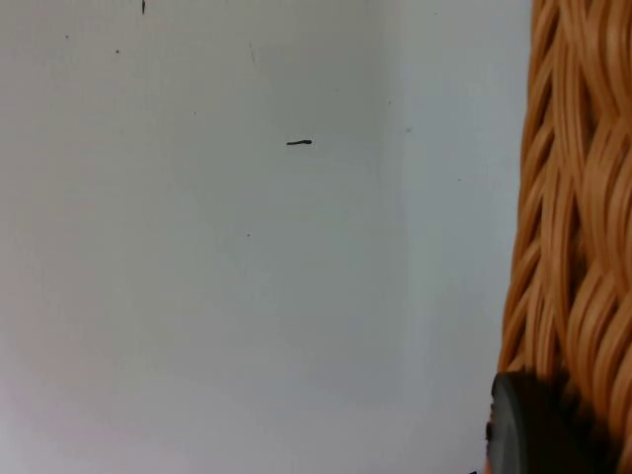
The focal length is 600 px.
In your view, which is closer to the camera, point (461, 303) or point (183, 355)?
point (183, 355)

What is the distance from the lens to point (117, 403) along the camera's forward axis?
30.8cm

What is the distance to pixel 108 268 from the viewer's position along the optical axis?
29.5 centimetres

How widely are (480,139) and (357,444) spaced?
200 mm

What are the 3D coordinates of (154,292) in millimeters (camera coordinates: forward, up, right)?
(306, -23, -83)

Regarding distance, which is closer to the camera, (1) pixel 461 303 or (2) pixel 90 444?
(2) pixel 90 444

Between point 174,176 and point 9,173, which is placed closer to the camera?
point 9,173

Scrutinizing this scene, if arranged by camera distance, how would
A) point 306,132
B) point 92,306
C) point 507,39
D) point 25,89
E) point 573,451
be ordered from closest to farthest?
point 573,451 → point 25,89 → point 92,306 → point 306,132 → point 507,39

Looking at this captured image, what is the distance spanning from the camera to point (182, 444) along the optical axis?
0.326 meters

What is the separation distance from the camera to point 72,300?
29.1cm

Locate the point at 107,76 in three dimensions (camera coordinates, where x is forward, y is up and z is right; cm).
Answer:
(28.0, 7.9, -9.8)

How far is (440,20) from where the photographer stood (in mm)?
342

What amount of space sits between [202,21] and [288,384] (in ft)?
0.648

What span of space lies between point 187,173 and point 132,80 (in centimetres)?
4.9

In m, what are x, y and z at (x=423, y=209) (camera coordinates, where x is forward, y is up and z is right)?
(0.360, 0.023, 0.061)

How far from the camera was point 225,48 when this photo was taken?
29.9 centimetres

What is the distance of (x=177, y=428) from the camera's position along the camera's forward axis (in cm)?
32.3

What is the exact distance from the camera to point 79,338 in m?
0.296

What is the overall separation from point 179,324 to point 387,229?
0.129 metres

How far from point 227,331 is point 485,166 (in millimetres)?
184

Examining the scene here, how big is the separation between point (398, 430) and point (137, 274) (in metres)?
0.190

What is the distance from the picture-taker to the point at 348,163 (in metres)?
0.335

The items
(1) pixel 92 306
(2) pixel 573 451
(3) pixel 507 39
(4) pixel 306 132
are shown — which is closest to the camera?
(2) pixel 573 451
